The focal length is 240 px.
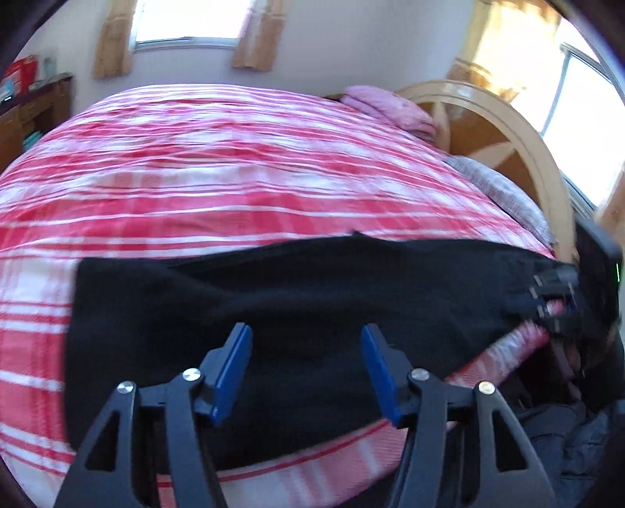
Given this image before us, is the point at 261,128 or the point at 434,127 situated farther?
the point at 434,127

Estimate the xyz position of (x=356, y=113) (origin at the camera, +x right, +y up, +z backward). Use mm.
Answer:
(270, 805, -1049)

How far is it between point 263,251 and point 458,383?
0.216 m

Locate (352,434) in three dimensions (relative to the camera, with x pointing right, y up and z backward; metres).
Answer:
(0.032, -0.111, -0.129)

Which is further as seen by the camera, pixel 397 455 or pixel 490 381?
pixel 490 381

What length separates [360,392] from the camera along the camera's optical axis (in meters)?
0.140

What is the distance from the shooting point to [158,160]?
25.5 cm

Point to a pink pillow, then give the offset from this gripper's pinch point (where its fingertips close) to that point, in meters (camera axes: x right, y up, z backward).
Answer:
(387, 110), offset (0.460, 0.912, -0.936)

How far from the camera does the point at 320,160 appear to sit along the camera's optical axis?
391 mm

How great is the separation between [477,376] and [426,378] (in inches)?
7.64

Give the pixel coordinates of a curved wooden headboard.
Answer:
[520,141]

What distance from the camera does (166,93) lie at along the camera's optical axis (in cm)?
62.3

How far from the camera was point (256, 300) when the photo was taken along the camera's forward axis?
0.507ft

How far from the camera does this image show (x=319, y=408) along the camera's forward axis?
0.127 metres

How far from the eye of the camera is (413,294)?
20.6 centimetres

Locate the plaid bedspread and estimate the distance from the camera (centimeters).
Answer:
[234, 176], 27.1 centimeters

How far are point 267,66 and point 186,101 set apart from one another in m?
1.494

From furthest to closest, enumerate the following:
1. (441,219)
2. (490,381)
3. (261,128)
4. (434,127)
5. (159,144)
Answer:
1. (434,127)
2. (261,128)
3. (441,219)
4. (159,144)
5. (490,381)

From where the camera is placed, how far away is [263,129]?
44.0cm

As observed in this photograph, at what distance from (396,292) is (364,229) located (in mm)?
99
